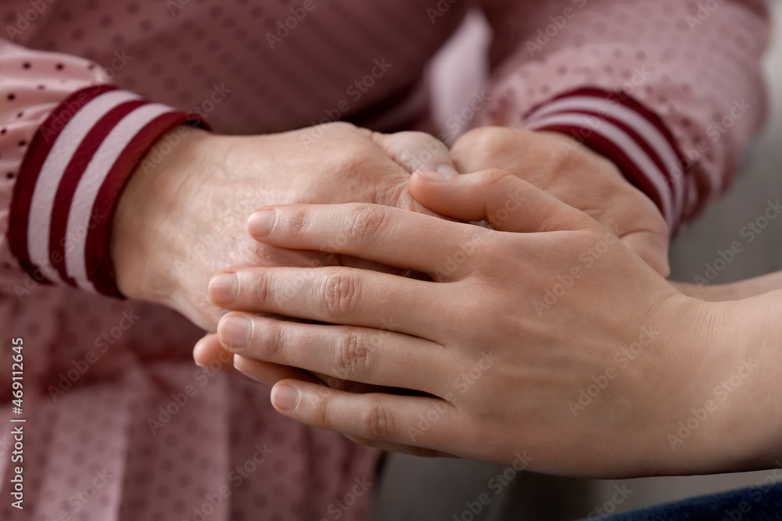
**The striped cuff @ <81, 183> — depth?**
29.3 centimetres

